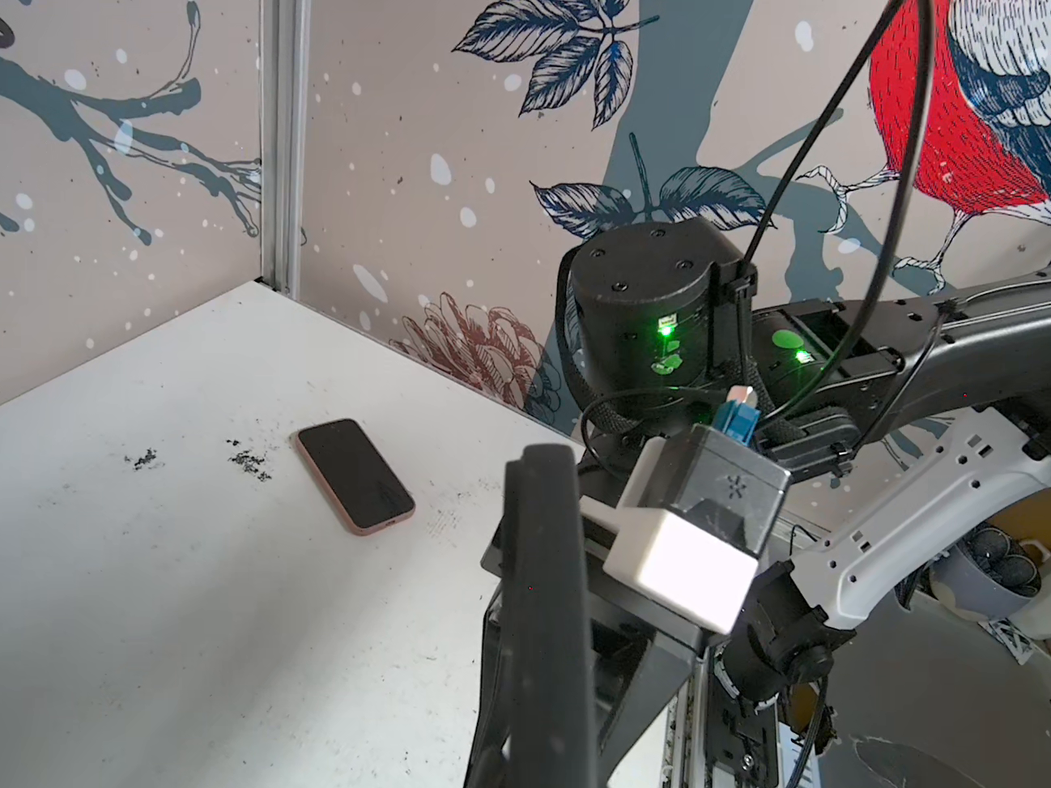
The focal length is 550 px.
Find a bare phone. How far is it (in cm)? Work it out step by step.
Position in the image: (369, 496)
Edge pixels: (324, 492), (381, 456)
Span in the image = sqrt((381 - 324)**2 + (492 - 456)**2) = 67 px
True span ~ 7.4 cm
Depth = focal length * true span / span in the image = 550 * 7.4 / 67 = 60.7 cm
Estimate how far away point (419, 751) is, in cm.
43.4
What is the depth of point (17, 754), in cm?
35.5
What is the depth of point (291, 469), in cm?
58.7
